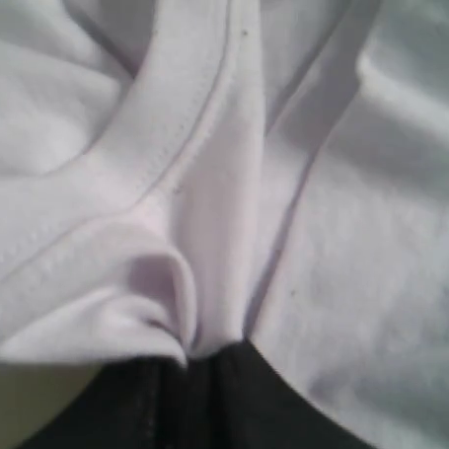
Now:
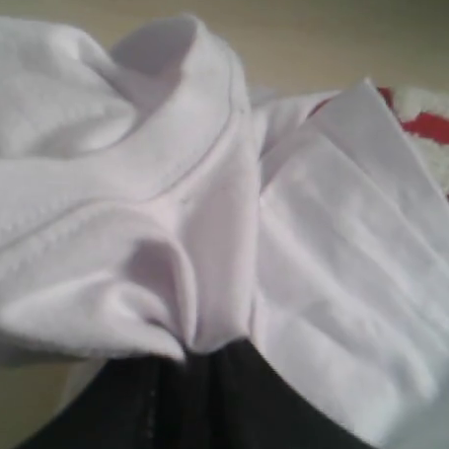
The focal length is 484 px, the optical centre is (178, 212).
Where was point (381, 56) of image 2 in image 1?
out of view
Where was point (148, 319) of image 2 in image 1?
moved
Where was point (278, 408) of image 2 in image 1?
on the gripper
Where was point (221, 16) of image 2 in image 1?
out of view
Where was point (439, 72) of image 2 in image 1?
out of view
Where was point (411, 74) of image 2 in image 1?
out of view
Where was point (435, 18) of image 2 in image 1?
out of view
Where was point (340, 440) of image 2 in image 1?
on the gripper
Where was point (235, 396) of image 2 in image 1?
on the gripper
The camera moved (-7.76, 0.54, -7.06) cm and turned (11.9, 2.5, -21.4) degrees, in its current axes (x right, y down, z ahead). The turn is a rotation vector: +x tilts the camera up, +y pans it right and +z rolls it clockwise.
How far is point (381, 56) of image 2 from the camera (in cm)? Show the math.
Match in image 1: out of view, so can't triangulate
Estimated depth ≈ 26.6 cm
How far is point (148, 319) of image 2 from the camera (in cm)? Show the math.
Match in image 1: it moved, so can't triangulate
Estimated depth ≈ 9.7 cm
